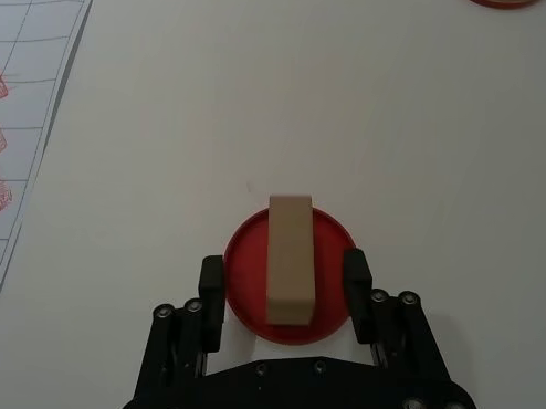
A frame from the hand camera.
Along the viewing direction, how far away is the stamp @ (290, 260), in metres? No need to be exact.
I'd estimate 0.16 m.
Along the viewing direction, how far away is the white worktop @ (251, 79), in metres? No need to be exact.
I'd estimate 0.25 m.
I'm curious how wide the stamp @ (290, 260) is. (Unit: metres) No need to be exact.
Probably around 0.02 m.
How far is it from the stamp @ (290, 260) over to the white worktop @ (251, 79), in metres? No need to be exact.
approx 0.12 m
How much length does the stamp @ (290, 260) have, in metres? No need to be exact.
Somewhere around 0.05 m.
